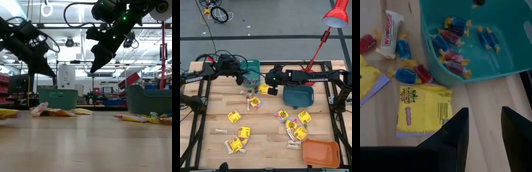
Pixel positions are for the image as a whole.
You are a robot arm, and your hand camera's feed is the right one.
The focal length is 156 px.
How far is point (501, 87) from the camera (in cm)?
30.3
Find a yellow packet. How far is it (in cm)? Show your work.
Pixel: (424, 110)
Edge pixels: (398, 110), (452, 109)
Size in pixels = √((452 − 398)² + (110 − 109)²) = 54 px
Actual size ≈ 7.7 cm
Depth = focal length × actual size / size in pixels = 156 × 7.7 / 54 = 22.2 cm
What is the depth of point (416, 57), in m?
0.254
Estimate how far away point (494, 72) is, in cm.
30.1
